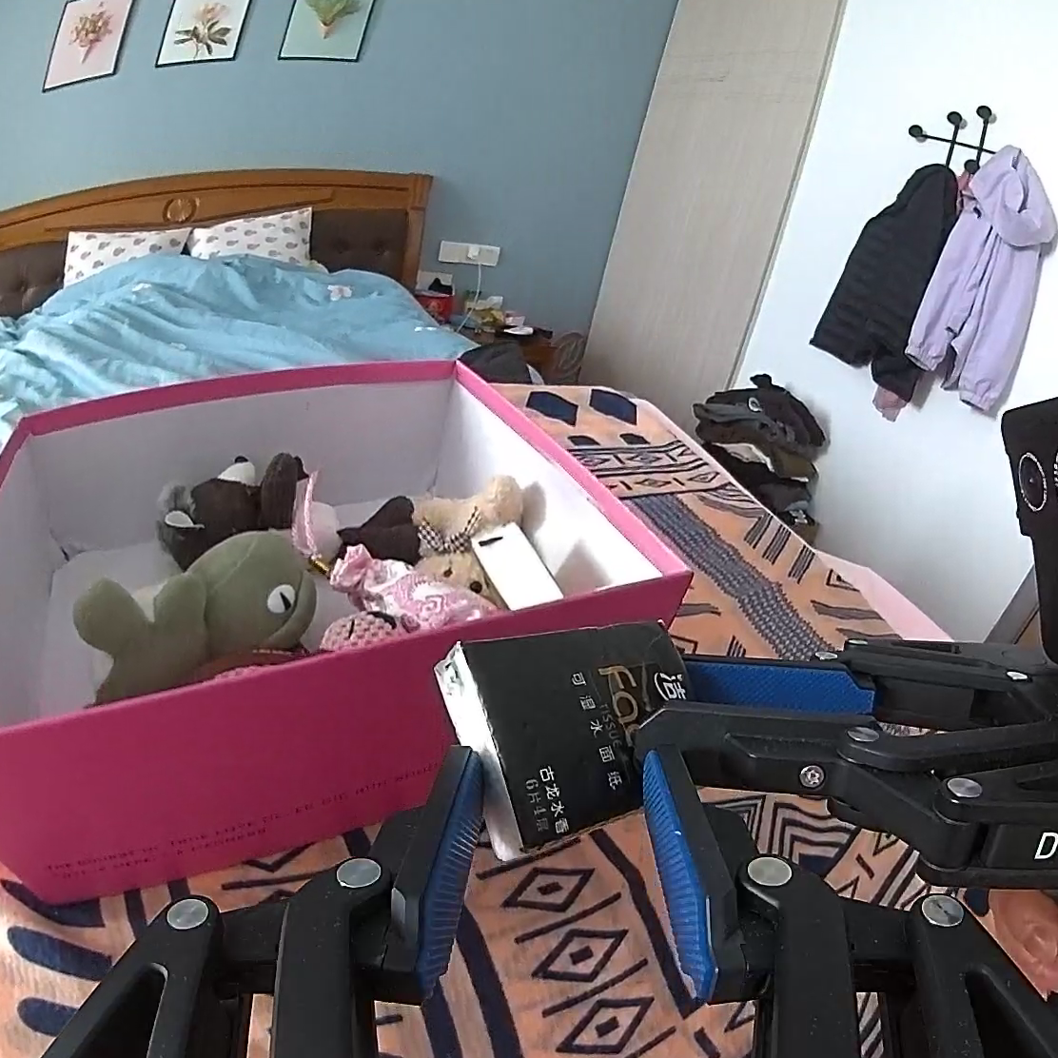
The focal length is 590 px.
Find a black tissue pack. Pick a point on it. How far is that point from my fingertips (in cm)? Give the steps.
Where the fingertips would meet: pixel (568, 766), depth ≈ 13.1 cm
Black tissue pack: pixel (563, 722), depth ≈ 12.1 cm
Ahead = object depth - fingertip depth = 12.1 - 13.1 = -1.0 cm
Right of the fingertips ≈ -0.1 cm
Down from the fingertips ≈ -1.2 cm
Distance = sqrt(ahead^2 + right^2 + down^2) = sqrt((-1.0)^2 + (-0.1)^2 + (-1.2)^2) = 1.6 cm
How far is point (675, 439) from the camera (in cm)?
59.0
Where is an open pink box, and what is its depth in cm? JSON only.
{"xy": [182, 760], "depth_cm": 13.9}
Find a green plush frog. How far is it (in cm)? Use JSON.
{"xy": [220, 598], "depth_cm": 21.8}
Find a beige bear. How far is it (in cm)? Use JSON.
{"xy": [467, 513], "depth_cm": 30.5}
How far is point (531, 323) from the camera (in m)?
2.172
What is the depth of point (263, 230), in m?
1.326
